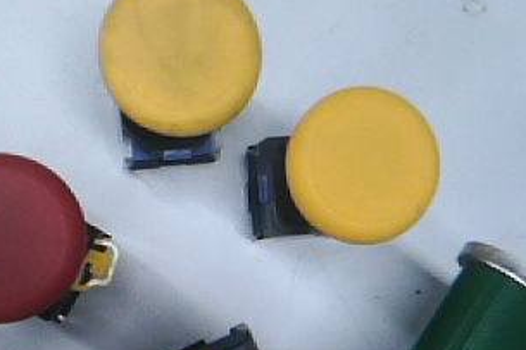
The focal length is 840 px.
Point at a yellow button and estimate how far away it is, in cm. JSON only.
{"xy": [178, 33], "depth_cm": 19.5}
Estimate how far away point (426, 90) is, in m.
0.285
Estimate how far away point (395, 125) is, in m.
0.204
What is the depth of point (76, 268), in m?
0.194
